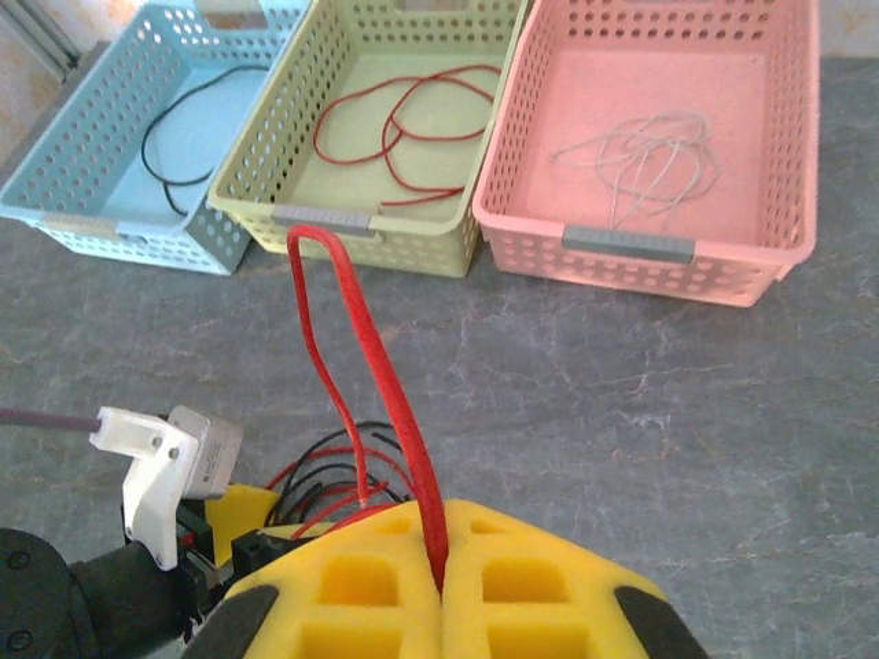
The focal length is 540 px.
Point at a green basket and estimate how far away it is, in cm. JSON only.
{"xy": [398, 249], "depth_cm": 41.6}
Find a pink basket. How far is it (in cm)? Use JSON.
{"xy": [687, 268], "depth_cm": 35.2}
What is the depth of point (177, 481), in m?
0.26
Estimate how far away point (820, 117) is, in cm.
45.0
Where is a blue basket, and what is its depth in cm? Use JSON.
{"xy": [81, 218], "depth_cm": 43.4}
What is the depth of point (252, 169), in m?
0.46
